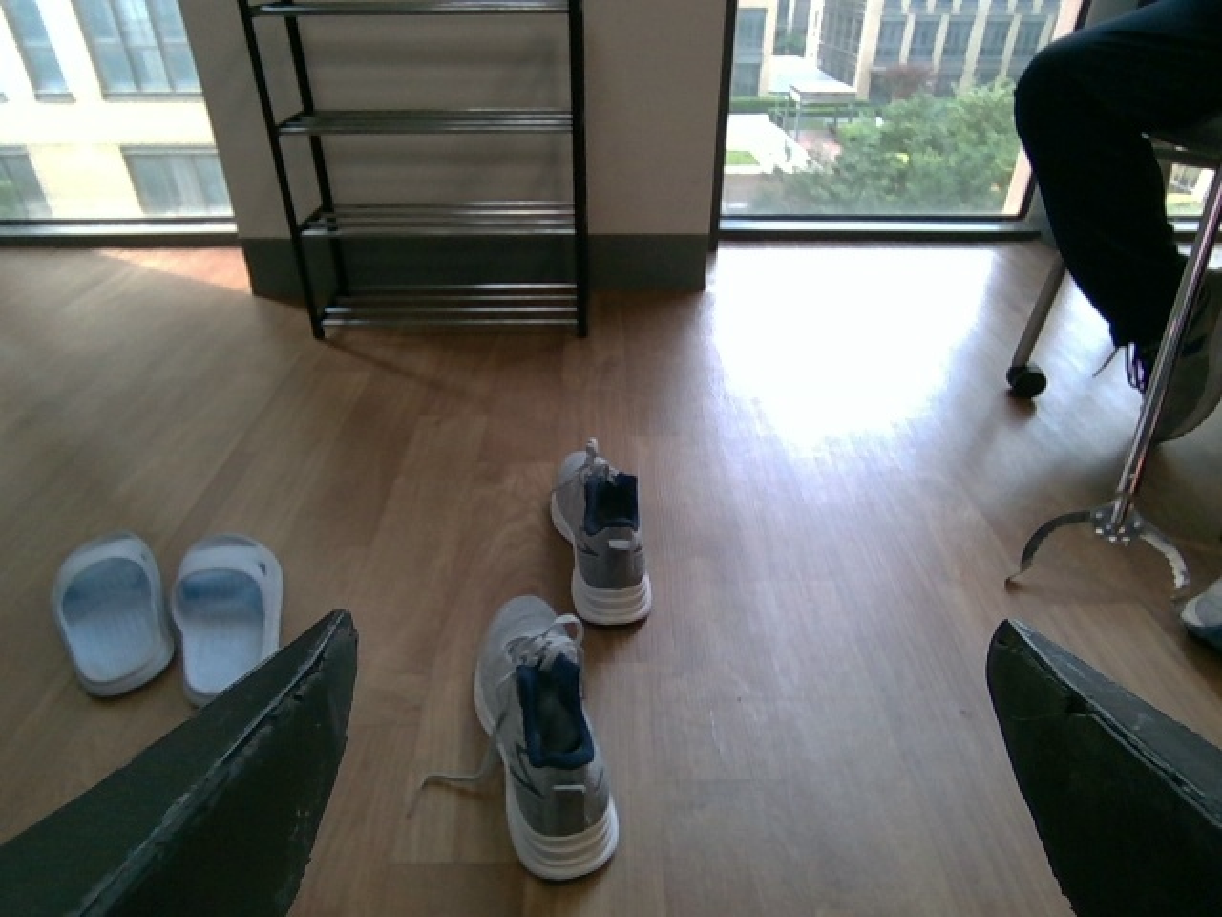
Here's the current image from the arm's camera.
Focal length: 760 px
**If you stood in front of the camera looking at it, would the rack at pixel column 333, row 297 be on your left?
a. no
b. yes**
a. no

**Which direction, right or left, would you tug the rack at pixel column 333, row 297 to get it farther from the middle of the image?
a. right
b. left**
b. left

